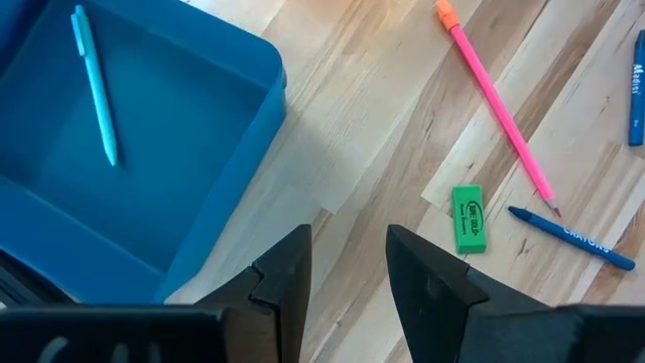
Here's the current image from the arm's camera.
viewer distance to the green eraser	23.7 centimeters
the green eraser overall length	4.8 centimeters
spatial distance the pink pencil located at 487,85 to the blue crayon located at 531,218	10.2 centimeters
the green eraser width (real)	2.2 centimeters
